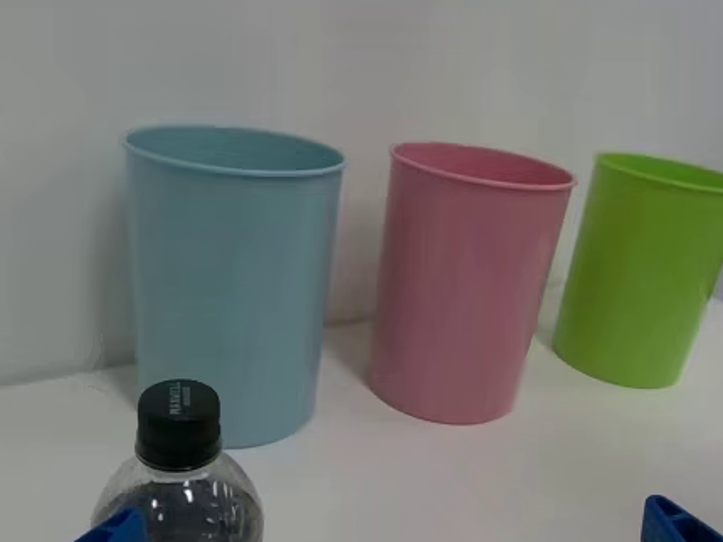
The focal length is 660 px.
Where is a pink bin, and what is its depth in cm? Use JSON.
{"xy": [466, 258], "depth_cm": 53.2}
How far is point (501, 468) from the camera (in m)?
0.550
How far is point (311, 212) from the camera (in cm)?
46.4
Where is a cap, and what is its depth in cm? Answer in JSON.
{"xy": [168, 423], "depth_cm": 23.6}
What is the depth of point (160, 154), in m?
0.521
